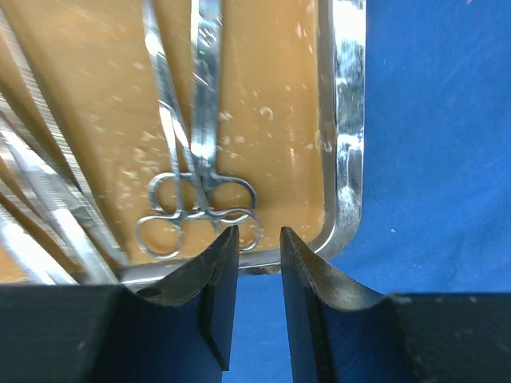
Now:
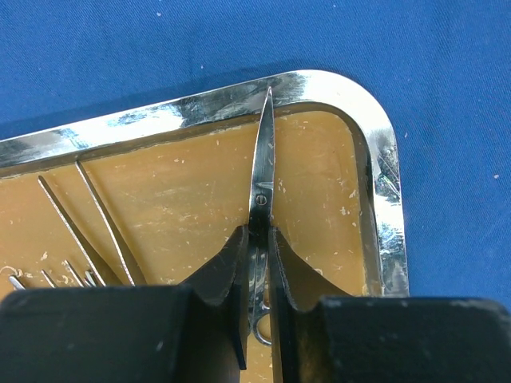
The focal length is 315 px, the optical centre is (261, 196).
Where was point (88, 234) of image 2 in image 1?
out of view
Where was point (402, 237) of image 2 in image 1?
[362, 63]
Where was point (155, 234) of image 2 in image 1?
[70, 49]
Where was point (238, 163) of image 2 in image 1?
out of view
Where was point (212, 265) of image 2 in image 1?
on the gripper
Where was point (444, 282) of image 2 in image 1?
[401, 134]
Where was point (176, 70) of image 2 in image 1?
out of view
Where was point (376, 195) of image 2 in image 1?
[337, 3]
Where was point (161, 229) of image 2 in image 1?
[78, 42]
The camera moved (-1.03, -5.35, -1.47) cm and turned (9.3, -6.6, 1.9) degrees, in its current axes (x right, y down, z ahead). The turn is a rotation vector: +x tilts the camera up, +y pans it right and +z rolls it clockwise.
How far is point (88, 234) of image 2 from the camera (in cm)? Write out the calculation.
Same point in image 1: out of view, so can't triangulate
Depth by eye ~ 15.5 cm
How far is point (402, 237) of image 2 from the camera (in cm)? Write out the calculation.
Same point in image 1: (362, 63)
Lens distortion: small
With the camera's turn undone = (362, 63) rotated by (-9.3, 6.6, -1.9) degrees = (393, 112)
Shift in y = 112 - 237 = -125 px
Pixels from centre = 112 - 196 = -84 px
Depth = (focal length * move down - pixels from centre * move ahead) / shift = (315 * (-5.35) - (-84) * (-1.47)) / (-125) = (-1685.25 - 123.48) / (-125) = -1808.73 / (-125) = 14.5 cm
